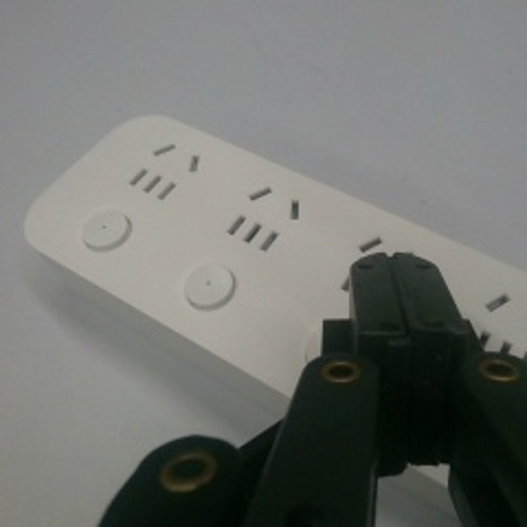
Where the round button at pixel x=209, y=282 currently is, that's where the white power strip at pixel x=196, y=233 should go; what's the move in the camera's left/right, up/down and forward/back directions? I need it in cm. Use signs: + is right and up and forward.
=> [+0.7, -1.5, -1.1]
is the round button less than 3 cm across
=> yes
